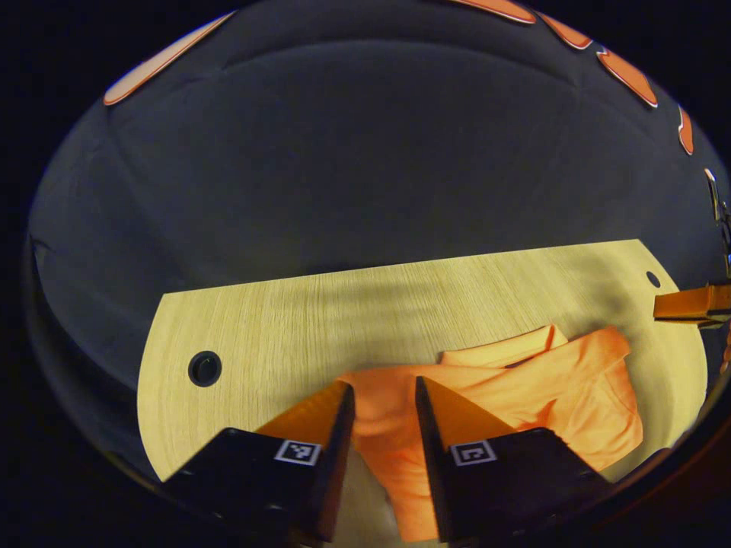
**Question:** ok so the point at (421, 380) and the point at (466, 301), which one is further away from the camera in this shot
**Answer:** the point at (466, 301)

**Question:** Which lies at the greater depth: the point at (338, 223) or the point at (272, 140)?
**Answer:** the point at (338, 223)

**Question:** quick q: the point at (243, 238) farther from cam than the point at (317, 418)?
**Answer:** yes

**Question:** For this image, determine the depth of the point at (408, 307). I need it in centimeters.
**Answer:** 29.1 cm

